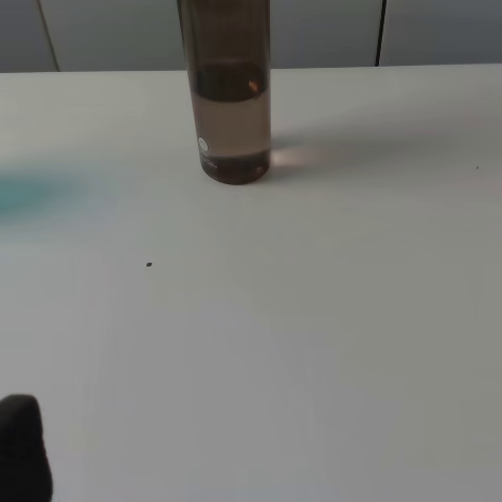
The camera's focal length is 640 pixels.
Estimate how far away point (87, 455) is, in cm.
39.4
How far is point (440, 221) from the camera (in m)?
0.53
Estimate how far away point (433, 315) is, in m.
0.47
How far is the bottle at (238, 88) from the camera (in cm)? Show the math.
Actual size ≈ 6.2 cm
Edge pixels: (189, 89), (269, 88)
Apparent size = √((269 - 189)² + (89 - 88)²) = 80 px
Distance = focal length × actual size / apparent size = 640 × 6.2 / 80 = 49.6 cm
